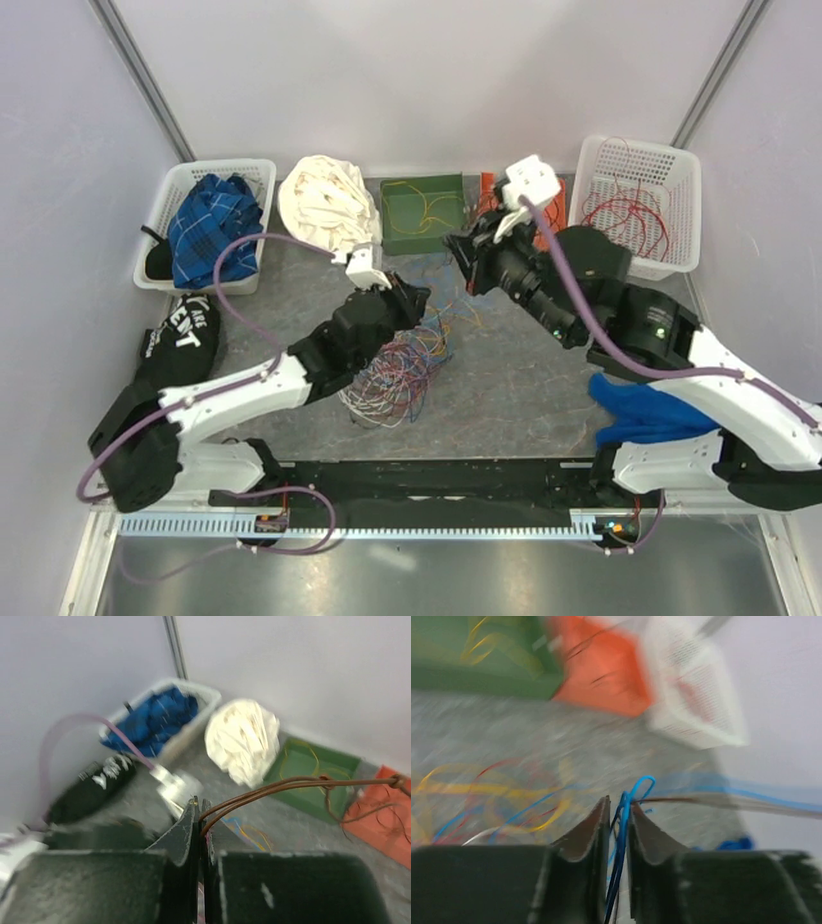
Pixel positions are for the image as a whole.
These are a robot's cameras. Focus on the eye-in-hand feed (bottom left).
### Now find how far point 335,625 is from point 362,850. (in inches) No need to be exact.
20 inches

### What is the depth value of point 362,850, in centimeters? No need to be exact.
55 centimeters

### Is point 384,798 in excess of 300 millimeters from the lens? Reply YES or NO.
YES

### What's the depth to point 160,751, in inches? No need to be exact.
27 inches

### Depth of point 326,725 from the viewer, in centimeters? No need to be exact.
73 centimeters

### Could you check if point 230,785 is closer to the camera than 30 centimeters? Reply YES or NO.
NO

